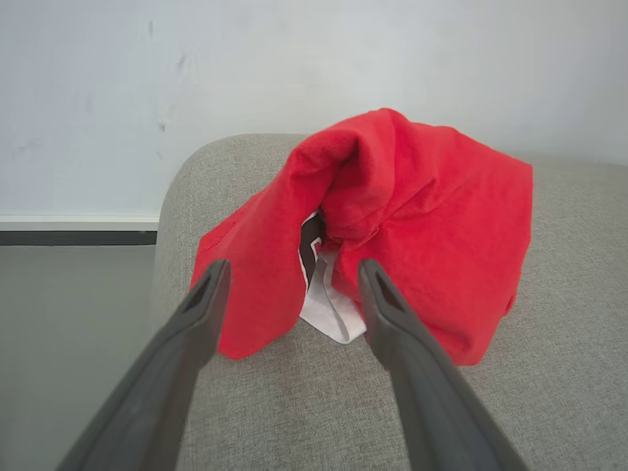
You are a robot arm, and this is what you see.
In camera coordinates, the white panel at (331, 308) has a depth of 19.5 cm.
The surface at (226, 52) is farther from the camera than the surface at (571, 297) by 17.0 cm.
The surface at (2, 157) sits 43.1 cm from the camera.
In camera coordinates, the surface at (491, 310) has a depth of 16.2 cm.
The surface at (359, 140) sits 12.5 cm from the camera.
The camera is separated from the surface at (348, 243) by 15.6 cm.
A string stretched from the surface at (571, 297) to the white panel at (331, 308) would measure 18.7 cm.
